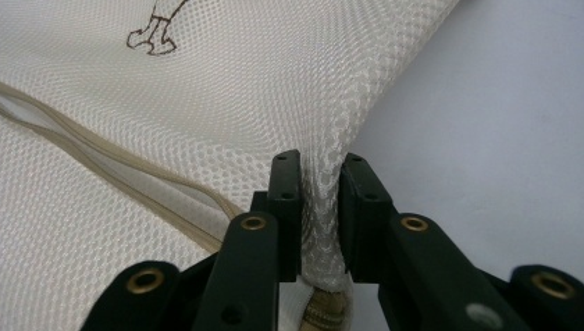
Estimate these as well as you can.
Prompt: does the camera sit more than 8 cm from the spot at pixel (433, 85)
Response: yes

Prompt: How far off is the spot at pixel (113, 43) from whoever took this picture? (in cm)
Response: 21.2 cm

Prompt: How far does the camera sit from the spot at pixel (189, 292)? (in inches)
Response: 2.4 in

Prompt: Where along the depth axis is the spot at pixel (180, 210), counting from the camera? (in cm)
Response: 13.2 cm

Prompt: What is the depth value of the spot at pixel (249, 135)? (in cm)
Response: 14.9 cm

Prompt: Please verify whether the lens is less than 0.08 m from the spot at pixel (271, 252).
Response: yes

